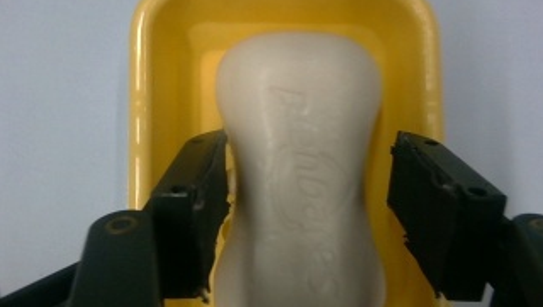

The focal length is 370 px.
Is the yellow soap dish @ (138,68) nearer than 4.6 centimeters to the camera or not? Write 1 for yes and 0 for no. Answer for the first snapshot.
0
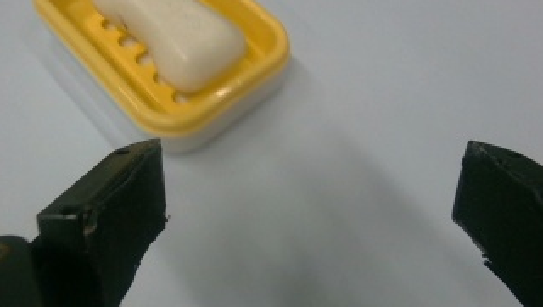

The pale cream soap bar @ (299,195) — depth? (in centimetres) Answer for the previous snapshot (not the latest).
8.4
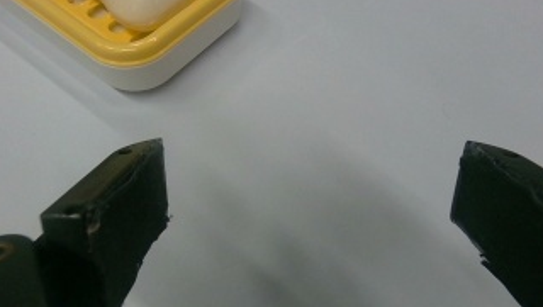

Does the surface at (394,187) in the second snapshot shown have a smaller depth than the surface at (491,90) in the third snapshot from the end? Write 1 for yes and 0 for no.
0
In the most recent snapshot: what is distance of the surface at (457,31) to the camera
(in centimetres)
24.4
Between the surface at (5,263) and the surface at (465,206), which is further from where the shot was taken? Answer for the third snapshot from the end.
surface at (5,263)
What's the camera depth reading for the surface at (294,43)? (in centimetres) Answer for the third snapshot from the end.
8.7
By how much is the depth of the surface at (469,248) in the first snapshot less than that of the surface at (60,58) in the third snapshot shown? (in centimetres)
13.5
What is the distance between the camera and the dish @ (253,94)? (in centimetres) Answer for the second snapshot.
19.3
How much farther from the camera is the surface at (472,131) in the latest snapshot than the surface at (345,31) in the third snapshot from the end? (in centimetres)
8.0
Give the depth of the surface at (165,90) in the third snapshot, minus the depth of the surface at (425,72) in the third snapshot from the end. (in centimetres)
8.9
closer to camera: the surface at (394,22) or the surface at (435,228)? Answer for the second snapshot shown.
surface at (435,228)
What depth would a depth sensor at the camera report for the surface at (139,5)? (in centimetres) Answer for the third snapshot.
17.9
